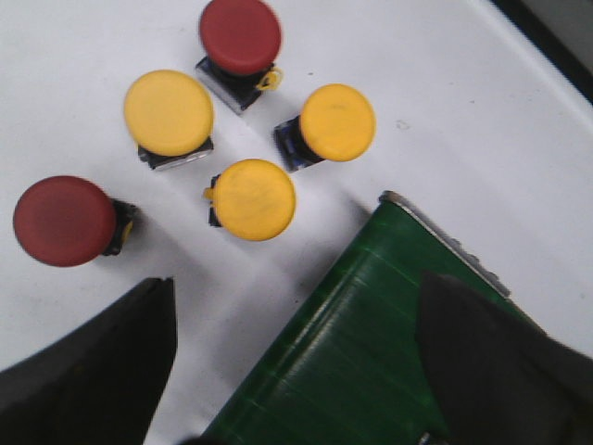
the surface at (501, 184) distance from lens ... 32.1 cm
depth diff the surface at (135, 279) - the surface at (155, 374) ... 16.3 cm
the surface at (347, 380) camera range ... 21.7 cm
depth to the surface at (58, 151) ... 25.8 cm
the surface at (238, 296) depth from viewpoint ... 27.6 cm
